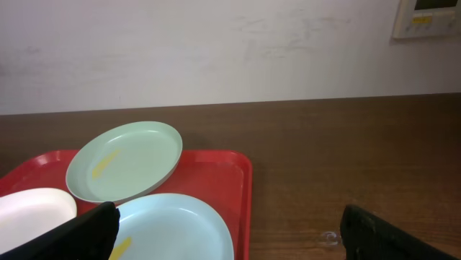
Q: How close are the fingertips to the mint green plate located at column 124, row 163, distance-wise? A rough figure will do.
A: Measured at the fingertips, my distance to the mint green plate is 36 centimetres.
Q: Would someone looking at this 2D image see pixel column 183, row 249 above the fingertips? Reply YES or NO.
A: NO.
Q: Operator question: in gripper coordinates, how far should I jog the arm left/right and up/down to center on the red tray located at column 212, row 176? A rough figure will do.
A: The in-plane displacement from the gripper axis to the red tray located at column 212, row 176 amounts to 3 centimetres left and 15 centimetres down.
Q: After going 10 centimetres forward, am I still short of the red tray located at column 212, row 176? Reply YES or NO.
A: YES.
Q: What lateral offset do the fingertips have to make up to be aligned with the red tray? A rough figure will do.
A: Measured left/right from the fingertips, the red tray sits 3 centimetres left.
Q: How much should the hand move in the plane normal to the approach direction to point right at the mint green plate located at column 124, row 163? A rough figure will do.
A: Aligning the claw with the mint green plate located at column 124, row 163 in the gripper's own frame takes 18 centimetres left and 15 centimetres down.
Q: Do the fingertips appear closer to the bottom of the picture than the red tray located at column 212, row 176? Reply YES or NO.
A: YES.
